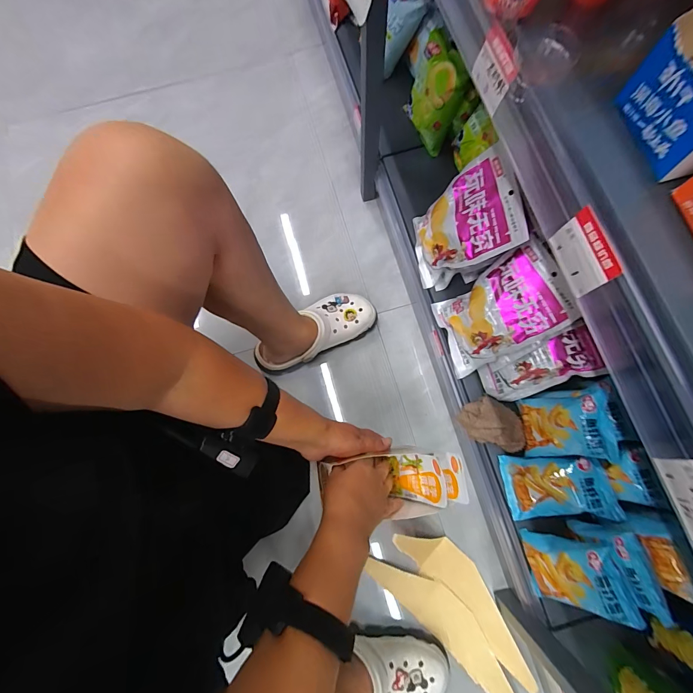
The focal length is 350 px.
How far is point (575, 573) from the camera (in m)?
0.463
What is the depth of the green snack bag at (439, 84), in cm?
66.3
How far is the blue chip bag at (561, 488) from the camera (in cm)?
52.2
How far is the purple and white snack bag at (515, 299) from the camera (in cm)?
57.5
